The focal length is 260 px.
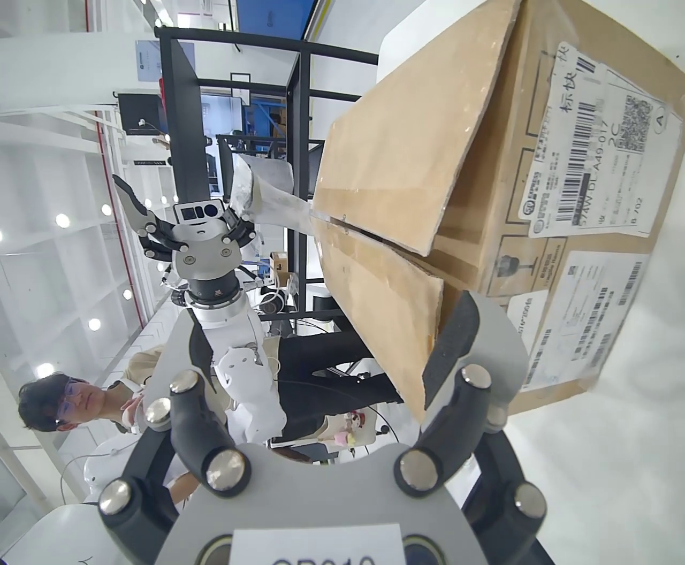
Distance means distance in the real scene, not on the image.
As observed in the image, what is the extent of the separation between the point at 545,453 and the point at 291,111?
107.0cm

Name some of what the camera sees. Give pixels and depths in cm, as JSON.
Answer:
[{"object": "shipping labels", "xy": [583, 175], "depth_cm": 12.0}]

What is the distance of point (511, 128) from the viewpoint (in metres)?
0.102

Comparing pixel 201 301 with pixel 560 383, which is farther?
pixel 201 301

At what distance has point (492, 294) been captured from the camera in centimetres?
13.3

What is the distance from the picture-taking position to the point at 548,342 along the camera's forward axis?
163mm

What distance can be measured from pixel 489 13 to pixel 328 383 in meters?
1.069

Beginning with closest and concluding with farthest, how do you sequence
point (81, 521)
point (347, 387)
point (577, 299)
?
point (577, 299) → point (81, 521) → point (347, 387)

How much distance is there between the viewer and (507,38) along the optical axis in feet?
0.304

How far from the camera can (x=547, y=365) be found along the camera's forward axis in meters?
0.173

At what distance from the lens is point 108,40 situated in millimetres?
2307

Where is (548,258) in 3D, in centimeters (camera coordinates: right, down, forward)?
(11.4, -1.2, 13.3)

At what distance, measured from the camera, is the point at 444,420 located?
2.62 inches

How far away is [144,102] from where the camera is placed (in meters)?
2.649

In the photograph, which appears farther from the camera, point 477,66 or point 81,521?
point 81,521

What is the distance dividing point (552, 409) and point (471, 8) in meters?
0.462

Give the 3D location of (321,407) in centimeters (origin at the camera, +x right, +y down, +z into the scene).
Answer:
(-5.3, 48.5, 98.6)

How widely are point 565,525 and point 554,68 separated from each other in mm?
365
